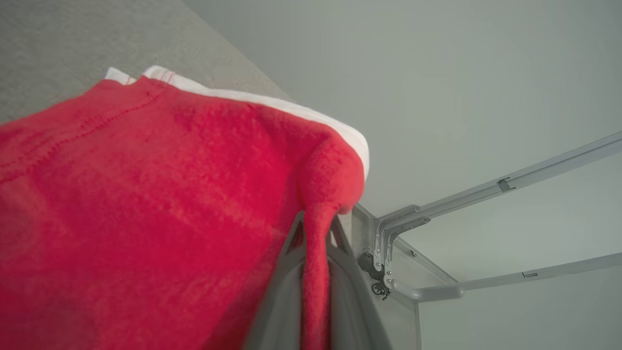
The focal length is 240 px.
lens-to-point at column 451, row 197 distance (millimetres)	739
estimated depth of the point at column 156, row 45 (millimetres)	188
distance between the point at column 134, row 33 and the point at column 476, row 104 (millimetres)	621
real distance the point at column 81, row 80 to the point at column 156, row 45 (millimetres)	71
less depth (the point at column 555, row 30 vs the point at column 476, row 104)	point at column 555, row 30
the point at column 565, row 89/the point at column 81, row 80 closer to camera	point at column 81, row 80
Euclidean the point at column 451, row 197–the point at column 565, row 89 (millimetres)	366
